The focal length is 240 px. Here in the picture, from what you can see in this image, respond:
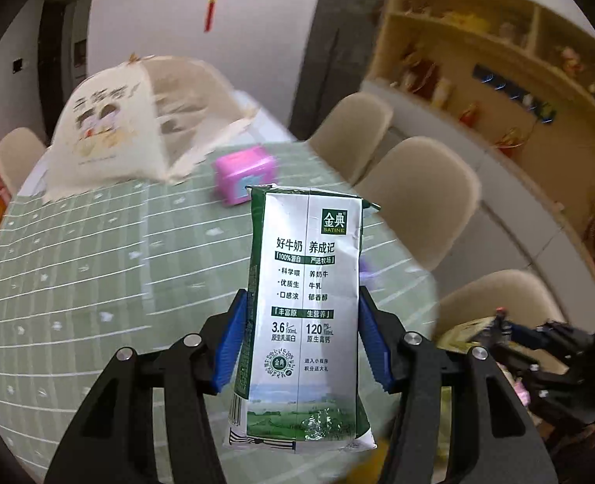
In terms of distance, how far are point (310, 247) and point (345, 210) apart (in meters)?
0.030

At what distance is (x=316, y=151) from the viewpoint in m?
1.216

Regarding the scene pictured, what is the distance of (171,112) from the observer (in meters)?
0.558

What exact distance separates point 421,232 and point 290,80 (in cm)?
177.6

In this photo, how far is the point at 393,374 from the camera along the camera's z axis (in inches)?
2.50

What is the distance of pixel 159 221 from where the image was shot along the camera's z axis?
1.192 feet

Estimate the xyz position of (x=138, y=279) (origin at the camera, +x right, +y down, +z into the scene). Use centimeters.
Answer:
(-22.7, 5.5, 28.6)

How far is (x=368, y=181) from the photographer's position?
34.79 inches

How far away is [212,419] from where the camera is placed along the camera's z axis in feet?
0.647

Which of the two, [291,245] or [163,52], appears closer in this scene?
[291,245]

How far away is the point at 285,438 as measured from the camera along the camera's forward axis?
7.8 cm

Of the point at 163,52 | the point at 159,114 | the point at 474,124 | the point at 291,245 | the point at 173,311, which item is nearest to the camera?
the point at 291,245

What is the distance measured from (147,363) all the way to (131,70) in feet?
2.102

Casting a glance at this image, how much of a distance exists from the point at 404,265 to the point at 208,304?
339 mm

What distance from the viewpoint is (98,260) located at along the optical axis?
28.2cm

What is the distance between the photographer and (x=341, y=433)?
0.079 metres

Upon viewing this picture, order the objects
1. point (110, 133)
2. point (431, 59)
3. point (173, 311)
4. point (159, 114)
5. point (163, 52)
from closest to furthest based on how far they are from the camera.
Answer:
1. point (173, 311)
2. point (110, 133)
3. point (159, 114)
4. point (431, 59)
5. point (163, 52)

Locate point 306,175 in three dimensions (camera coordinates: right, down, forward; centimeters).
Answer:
(2.0, -15.5, 54.3)

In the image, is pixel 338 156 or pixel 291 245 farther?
pixel 338 156

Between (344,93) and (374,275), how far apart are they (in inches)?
54.99

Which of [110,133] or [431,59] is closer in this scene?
[110,133]

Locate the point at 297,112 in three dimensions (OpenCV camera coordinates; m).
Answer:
(-0.003, -1.133, 1.879)

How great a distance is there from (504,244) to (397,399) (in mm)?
803
